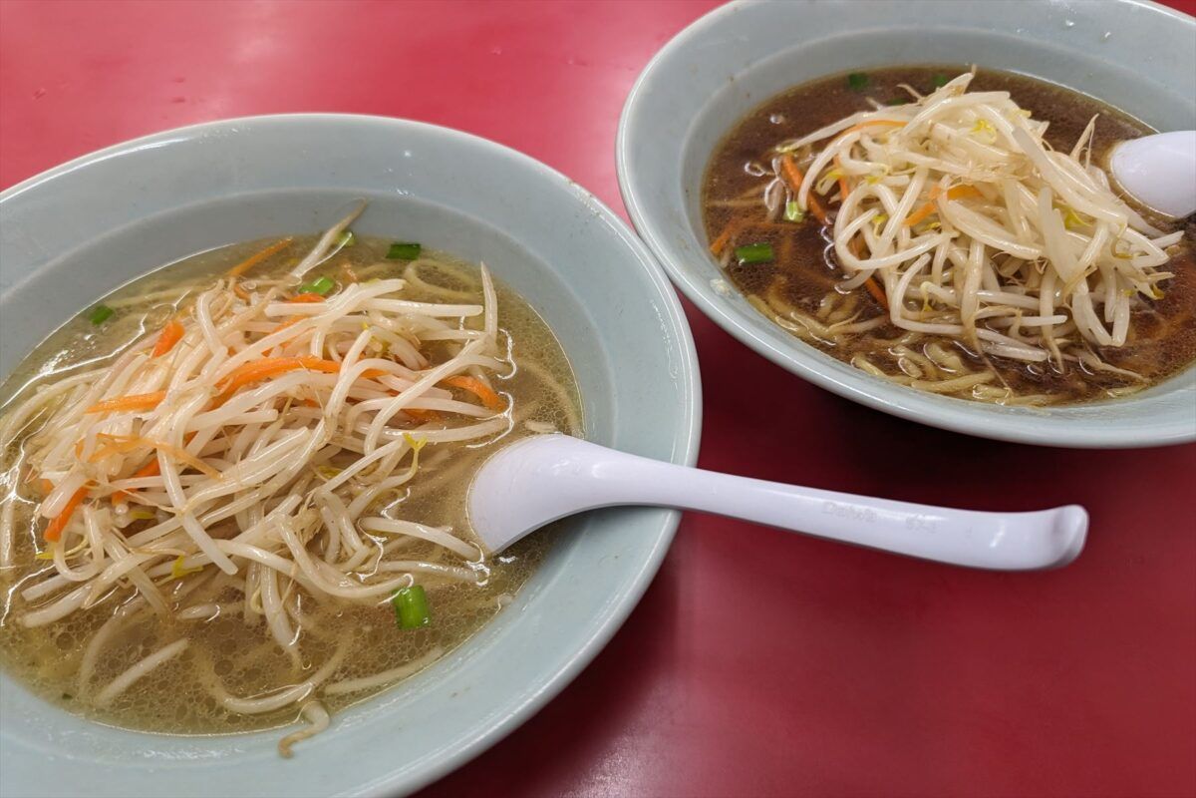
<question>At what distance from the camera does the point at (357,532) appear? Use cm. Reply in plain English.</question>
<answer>The distance between the camera and the point at (357,532) comes out to 21.8 cm.</answer>
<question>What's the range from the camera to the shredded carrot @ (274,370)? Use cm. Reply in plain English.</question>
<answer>Relative to the camera, the shredded carrot @ (274,370) sits at a depth of 22.1 cm.</answer>
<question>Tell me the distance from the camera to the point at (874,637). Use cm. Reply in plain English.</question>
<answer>The camera sees the point at (874,637) at a depth of 22.1 cm.</answer>
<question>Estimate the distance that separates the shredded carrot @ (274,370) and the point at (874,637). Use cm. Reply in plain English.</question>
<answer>Measured in 3D, the distance from the shredded carrot @ (274,370) to the point at (874,637) is 16.9 cm.</answer>
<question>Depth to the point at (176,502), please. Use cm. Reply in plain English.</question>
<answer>Judging by eye, the point at (176,502) is 20.4 cm from the camera.</answer>
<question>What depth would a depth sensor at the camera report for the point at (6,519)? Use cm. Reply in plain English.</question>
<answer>The point at (6,519) lies at roughly 21.8 cm from the camera.</answer>
